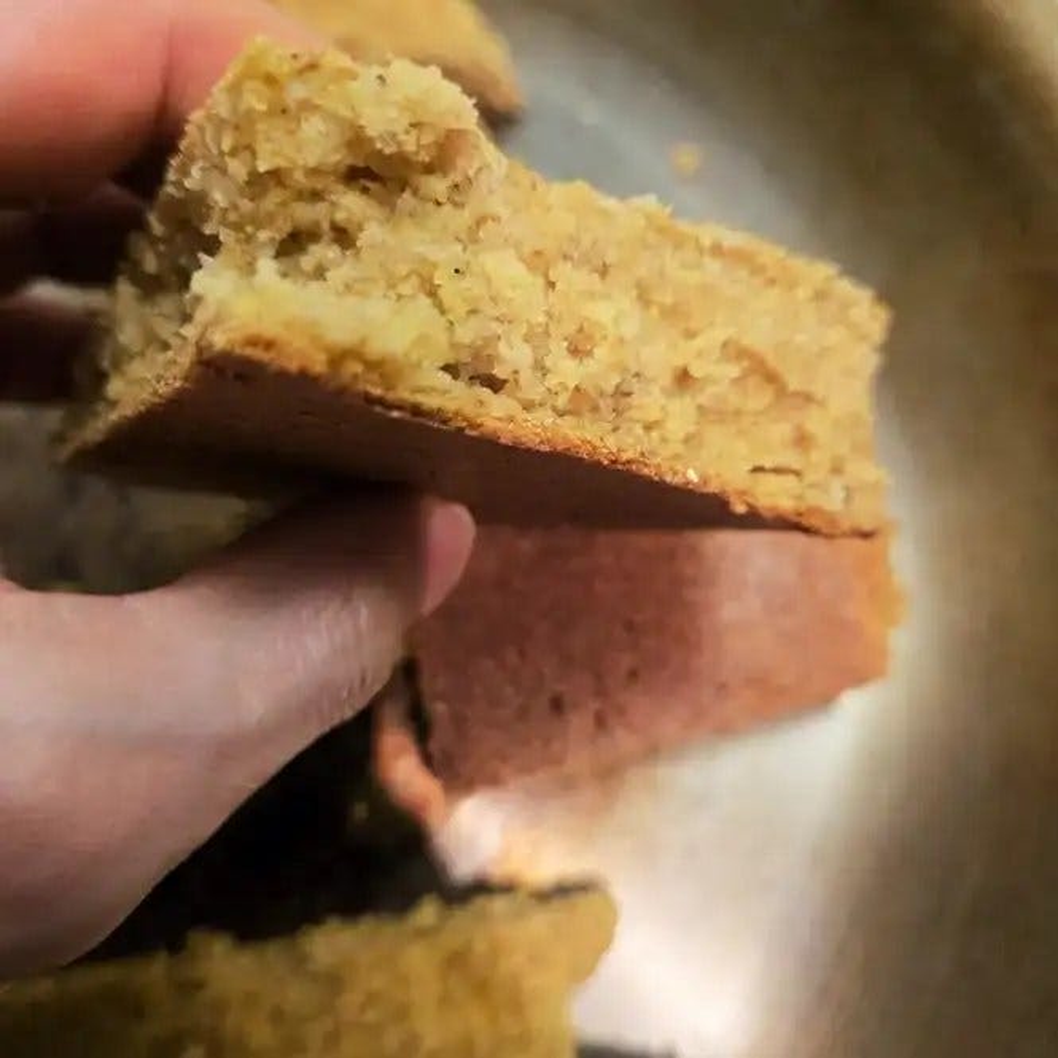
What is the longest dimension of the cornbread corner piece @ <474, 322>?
8.5 centimetres.
